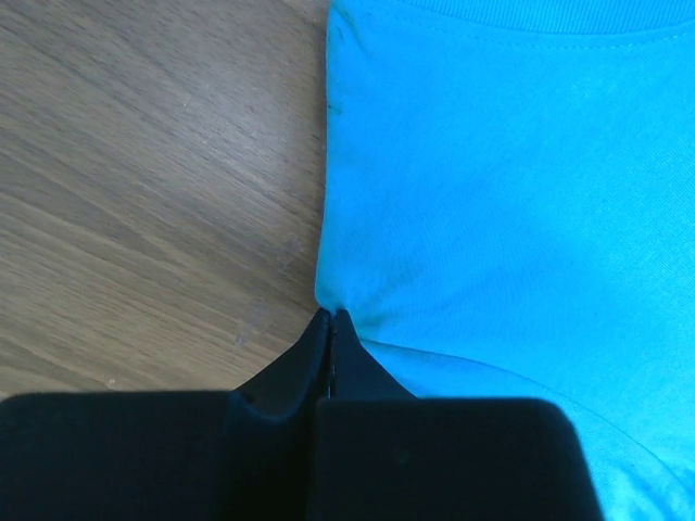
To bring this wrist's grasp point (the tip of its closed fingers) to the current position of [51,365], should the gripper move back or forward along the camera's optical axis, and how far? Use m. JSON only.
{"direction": "forward", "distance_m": 0.022}

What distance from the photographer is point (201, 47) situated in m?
0.114

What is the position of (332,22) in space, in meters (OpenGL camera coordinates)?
(-0.005, 0.063, -0.110)

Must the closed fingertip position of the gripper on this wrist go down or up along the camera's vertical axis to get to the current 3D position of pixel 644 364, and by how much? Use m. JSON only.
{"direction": "down", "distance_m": 0.020}

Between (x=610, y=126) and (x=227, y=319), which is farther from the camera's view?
(x=227, y=319)

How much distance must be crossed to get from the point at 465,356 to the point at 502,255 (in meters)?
0.044

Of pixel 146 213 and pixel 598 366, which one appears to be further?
pixel 598 366

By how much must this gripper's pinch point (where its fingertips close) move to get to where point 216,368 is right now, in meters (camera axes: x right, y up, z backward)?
(-0.047, -0.023, -0.021)

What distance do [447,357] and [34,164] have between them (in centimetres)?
15.5

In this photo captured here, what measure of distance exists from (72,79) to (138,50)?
22 millimetres

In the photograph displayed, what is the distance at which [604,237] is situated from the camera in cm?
14.0

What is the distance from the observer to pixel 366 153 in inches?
4.97

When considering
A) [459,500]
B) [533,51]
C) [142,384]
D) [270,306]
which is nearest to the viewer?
[459,500]

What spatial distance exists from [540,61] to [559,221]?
50mm

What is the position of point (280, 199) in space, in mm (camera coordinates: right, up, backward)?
(-22, 21, -135)

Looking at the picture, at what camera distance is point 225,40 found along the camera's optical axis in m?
0.113

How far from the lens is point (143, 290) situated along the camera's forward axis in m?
0.153

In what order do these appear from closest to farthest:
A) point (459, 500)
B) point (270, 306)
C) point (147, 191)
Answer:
point (459, 500)
point (147, 191)
point (270, 306)

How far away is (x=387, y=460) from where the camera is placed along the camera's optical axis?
1.19 inches

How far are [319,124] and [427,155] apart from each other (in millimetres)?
33

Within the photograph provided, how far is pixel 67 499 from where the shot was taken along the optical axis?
0.029 m

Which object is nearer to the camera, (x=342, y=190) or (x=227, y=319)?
(x=342, y=190)

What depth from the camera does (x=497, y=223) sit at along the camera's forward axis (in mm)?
137

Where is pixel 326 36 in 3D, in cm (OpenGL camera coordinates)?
(-0.6, 6.1, -11.2)

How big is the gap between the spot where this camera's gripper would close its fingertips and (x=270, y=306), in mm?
24

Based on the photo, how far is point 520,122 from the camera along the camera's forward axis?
122mm

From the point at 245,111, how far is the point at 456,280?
0.284 ft
